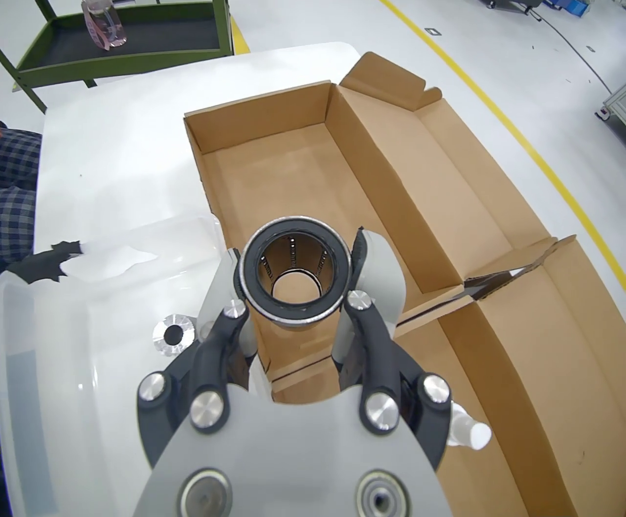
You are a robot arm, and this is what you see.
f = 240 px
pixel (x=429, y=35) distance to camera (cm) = 170.2
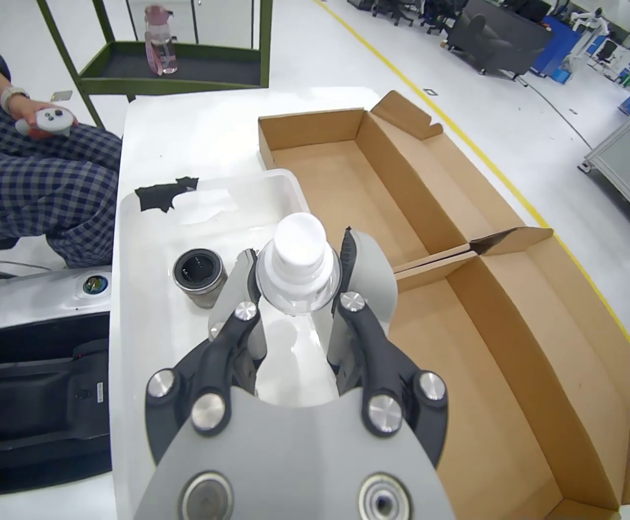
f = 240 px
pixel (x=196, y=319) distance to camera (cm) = 28.8
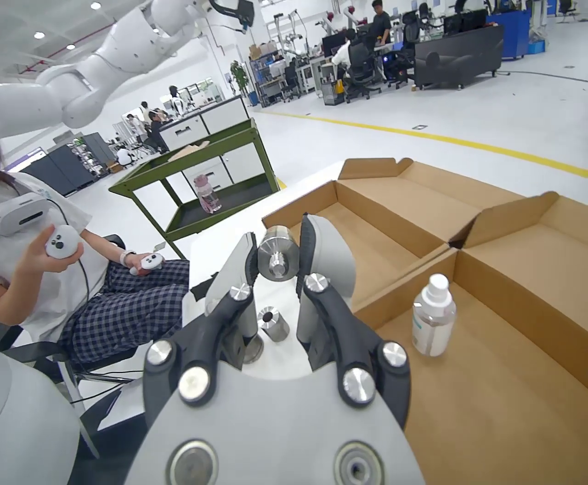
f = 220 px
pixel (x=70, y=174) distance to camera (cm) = 438.7
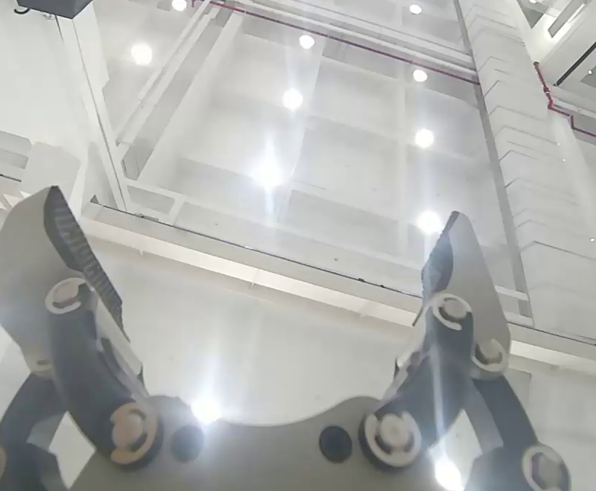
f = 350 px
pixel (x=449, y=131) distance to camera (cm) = 425.7
